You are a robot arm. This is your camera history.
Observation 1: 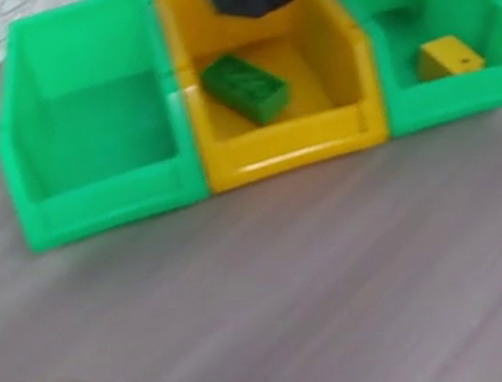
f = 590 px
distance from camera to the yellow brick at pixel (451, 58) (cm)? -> 40.5 centimetres
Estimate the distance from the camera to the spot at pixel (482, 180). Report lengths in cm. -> 37.5 centimetres
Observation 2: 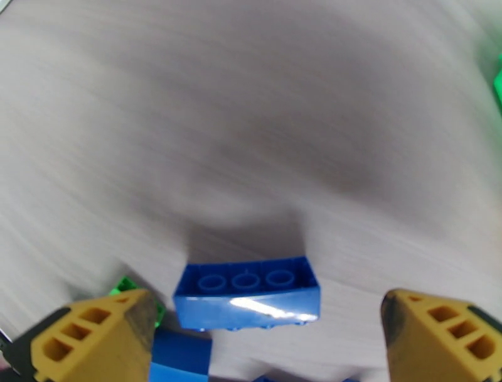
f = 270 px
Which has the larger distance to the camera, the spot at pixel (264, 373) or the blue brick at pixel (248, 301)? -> The spot at pixel (264, 373)
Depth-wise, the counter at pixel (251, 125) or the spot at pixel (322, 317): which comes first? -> The counter at pixel (251, 125)
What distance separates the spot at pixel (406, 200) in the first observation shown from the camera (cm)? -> 37.1 centimetres
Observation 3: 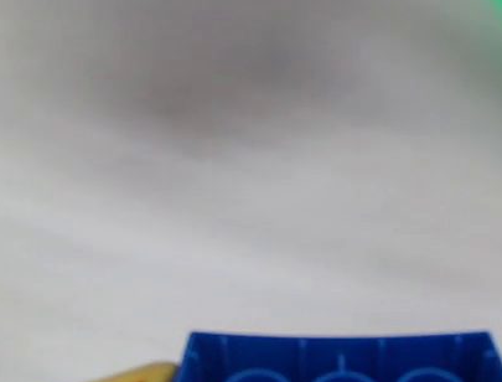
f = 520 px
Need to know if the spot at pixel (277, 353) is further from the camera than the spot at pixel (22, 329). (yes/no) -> No
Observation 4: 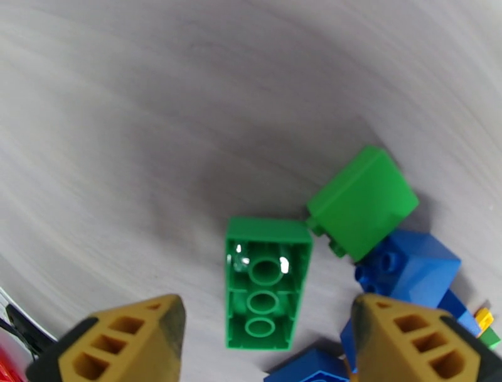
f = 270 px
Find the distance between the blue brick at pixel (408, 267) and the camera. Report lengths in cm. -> 8.8 centimetres
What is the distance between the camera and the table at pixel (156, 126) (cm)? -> 10.1 centimetres
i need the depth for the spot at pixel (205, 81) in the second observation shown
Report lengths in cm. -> 11.3 centimetres
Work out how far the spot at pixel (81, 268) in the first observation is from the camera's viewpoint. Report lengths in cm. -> 36.0 centimetres
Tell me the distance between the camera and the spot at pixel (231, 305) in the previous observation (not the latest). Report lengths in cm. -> 17.5 centimetres
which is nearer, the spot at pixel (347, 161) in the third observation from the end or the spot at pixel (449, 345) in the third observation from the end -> The spot at pixel (449, 345) in the third observation from the end
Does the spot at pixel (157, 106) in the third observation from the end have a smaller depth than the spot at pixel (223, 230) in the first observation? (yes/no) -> Yes
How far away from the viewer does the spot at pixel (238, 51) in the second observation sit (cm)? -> 11.1 centimetres
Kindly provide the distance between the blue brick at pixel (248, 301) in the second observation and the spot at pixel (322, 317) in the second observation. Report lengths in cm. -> 6.7 centimetres
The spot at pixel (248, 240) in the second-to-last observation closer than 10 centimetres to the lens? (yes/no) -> No
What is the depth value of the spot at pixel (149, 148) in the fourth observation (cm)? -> 10.3 centimetres
